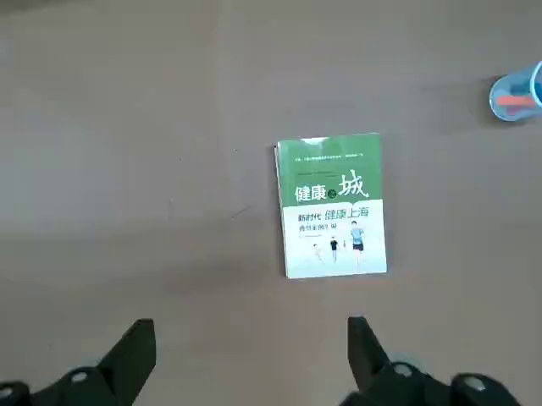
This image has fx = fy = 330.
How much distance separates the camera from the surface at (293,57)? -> 0.584 metres
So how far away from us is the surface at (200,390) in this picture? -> 0.635 metres
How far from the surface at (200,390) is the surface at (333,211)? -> 0.434 metres
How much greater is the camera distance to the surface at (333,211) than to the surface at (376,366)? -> 0.458 metres
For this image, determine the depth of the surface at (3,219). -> 0.605 metres
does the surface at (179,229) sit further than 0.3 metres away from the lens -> yep
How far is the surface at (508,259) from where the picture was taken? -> 0.615 metres
